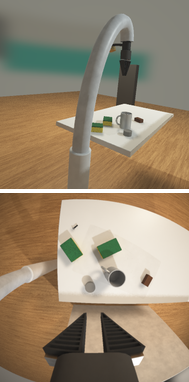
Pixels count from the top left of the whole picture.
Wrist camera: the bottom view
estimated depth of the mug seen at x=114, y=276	47.5 cm
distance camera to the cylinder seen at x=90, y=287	46.1 cm
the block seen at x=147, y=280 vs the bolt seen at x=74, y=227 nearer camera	The bolt
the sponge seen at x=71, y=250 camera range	39.4 cm
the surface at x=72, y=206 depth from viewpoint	35.7 cm
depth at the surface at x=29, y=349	148.2 cm
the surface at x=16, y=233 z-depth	85.0 cm
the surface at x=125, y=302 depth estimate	52.7 cm
